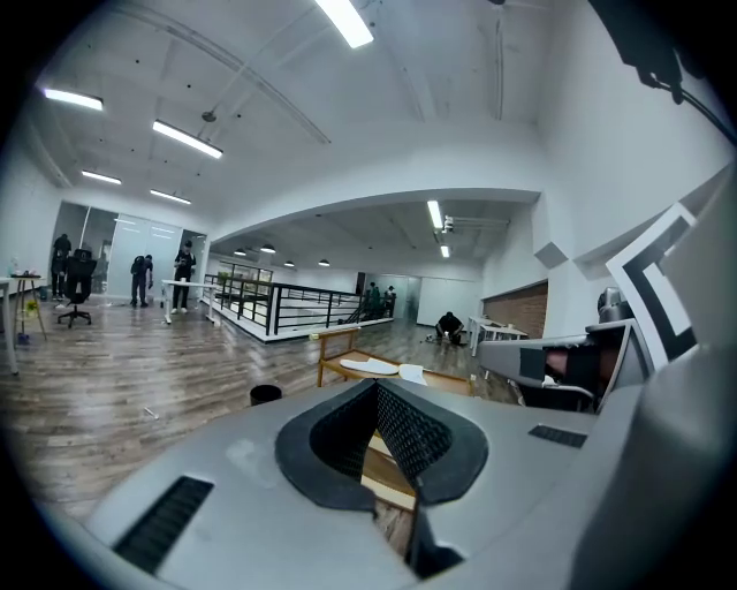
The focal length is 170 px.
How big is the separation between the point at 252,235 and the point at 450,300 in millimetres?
6915

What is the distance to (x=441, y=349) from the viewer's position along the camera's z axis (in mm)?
3716

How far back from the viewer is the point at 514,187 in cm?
117.8

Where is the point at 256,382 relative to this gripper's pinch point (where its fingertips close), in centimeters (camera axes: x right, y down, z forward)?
(-117.1, 82.1, 134.3)

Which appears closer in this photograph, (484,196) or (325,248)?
(484,196)

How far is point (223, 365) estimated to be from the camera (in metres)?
1.55

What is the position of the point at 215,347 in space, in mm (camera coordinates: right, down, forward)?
(-2193, 740, 1909)

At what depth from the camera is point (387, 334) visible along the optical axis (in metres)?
4.74

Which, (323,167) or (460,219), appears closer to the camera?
(323,167)

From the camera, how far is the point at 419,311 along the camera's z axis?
6133 mm

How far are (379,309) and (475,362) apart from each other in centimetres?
325.7

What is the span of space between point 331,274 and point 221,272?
3472 mm

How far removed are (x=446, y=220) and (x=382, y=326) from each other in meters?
3.88

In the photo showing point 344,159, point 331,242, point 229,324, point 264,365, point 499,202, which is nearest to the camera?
point 264,365

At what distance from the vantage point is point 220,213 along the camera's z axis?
4315 mm

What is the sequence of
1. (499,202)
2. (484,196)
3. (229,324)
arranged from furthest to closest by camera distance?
1. (229,324)
2. (499,202)
3. (484,196)

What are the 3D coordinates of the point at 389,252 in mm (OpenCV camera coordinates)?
(618, -1492, 6097)

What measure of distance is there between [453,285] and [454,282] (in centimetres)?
9.0

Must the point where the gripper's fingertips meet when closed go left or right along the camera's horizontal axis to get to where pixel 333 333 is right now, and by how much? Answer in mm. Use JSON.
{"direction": "left", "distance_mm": 198}

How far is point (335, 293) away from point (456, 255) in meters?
4.34

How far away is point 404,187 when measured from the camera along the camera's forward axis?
166.7 centimetres

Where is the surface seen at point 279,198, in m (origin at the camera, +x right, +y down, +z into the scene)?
(-1.694, -1.749, 2.723)

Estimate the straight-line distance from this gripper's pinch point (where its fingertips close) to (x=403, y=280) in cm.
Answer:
613.9

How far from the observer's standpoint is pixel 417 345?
3920 mm

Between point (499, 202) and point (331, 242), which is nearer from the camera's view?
point (499, 202)

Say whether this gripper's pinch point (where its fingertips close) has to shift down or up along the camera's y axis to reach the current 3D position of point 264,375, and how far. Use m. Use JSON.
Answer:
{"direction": "down", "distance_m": 0.821}

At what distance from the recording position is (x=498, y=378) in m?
2.15
